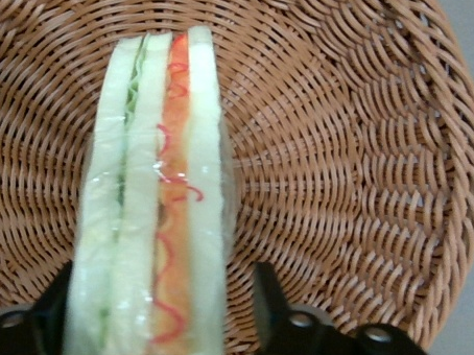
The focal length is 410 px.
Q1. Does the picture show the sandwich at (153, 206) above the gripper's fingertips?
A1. yes

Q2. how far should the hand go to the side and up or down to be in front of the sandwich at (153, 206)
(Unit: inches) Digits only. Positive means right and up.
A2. -0.2, 1.5

